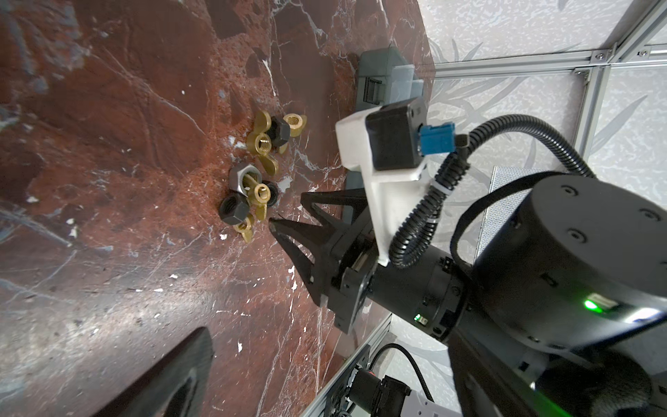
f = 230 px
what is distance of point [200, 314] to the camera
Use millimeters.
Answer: 187 millimeters
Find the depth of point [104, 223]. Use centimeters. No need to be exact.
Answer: 13 centimeters
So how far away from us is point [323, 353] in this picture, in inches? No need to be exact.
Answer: 16 inches
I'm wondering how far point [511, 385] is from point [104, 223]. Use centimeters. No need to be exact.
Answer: 19 centimeters
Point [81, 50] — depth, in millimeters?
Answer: 109 millimeters
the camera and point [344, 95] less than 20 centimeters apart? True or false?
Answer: False
